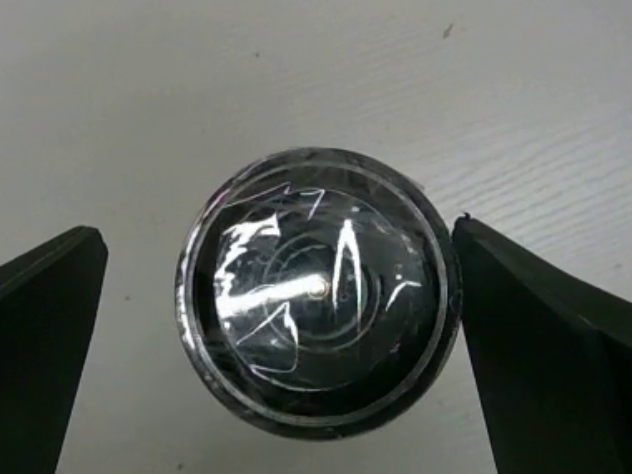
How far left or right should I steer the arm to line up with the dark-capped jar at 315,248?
right 0.9 cm
